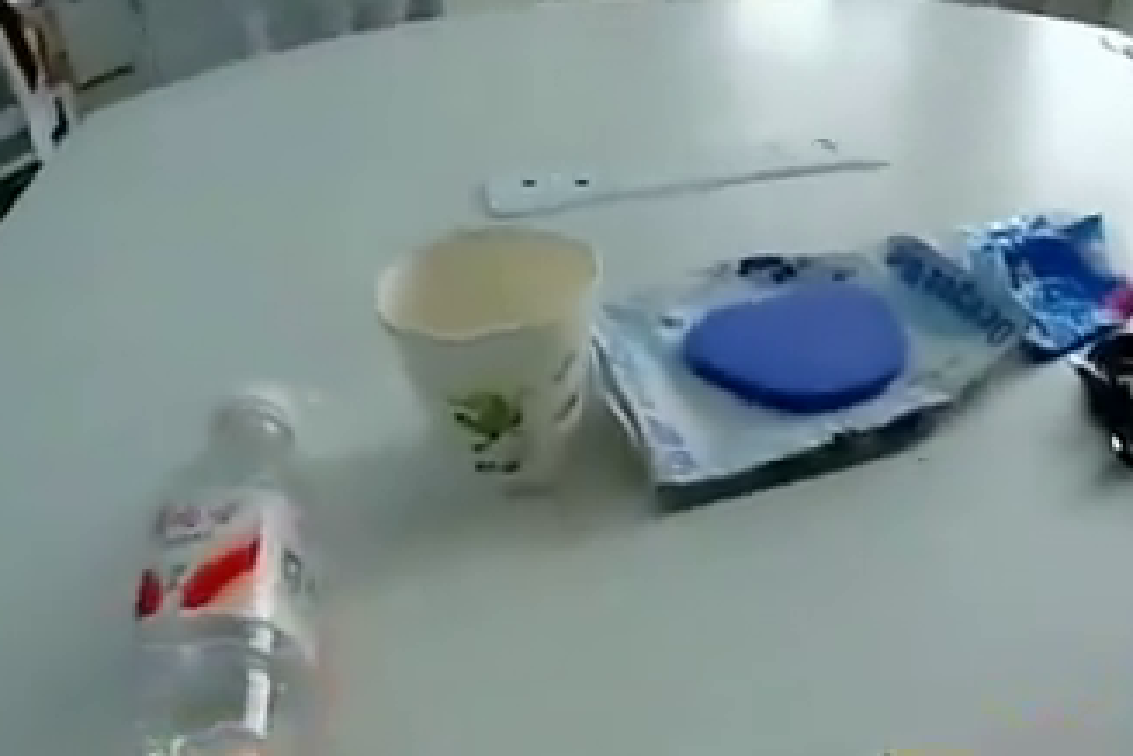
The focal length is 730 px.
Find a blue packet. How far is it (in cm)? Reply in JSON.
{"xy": [1044, 275], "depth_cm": 33.9}
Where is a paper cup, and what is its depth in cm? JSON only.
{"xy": [490, 345], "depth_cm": 21.5}
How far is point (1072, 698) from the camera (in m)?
0.192
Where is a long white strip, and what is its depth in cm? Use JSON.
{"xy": [663, 175], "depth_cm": 44.9}
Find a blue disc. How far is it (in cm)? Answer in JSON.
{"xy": [791, 355], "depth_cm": 30.2}
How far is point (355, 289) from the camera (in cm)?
37.9
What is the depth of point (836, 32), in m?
0.730
